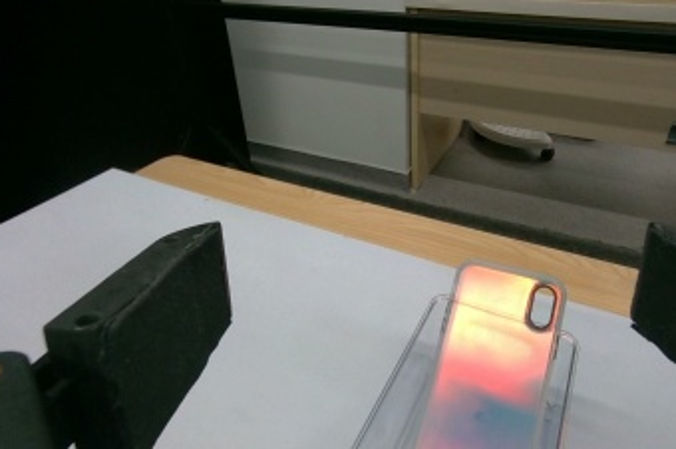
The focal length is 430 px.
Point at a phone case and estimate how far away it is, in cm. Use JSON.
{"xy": [484, 410], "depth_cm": 26.3}
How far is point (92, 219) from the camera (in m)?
0.53
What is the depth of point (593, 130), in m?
1.31
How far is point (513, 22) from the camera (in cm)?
95.8
